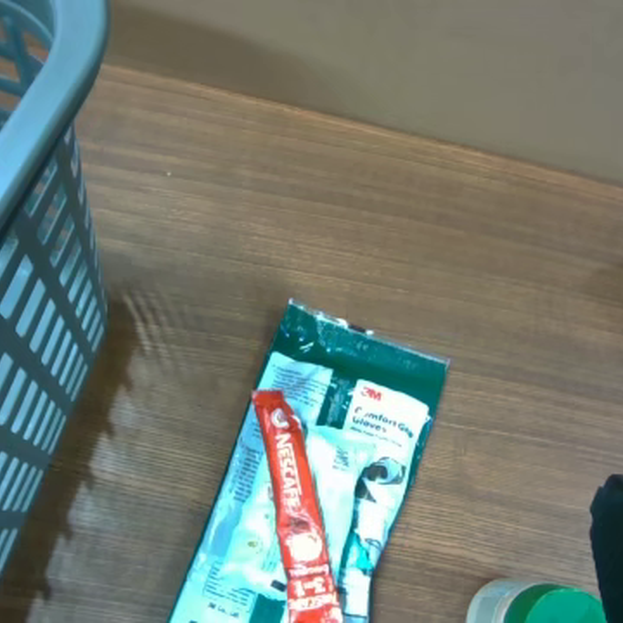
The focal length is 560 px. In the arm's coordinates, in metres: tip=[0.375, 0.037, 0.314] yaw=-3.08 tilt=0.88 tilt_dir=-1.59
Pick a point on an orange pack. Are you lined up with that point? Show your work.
Orange pack: pixel (310, 587)
Where the gripper would land, going straight down: (251, 548)
Offset right in the picture ≈ 0.038 m
Offset up in the picture ≈ -0.022 m
Picture right, in the arm's axes = (cos(yaw), sin(yaw)) = (cos(-3.08), sin(-3.08)) = (-0.998, -0.062)
Picture up, in the arm's axes = (-sin(yaw), cos(yaw)) = (0.062, -0.998)
Move = offset right · picture right + offset up · picture up = 0.038 · (-0.998, -0.062) + (-0.022) · (0.062, -0.998) = (-0.039, 0.020) m
New position = tip + move = (0.375, 0.037) + (-0.039, 0.020) = (0.336, 0.057) m
Length of the move = √((-0.039)² + 0.020²) = 0.044 m
Lined up (within 0.02 m)? 0.044 ≥ 0.02, so no
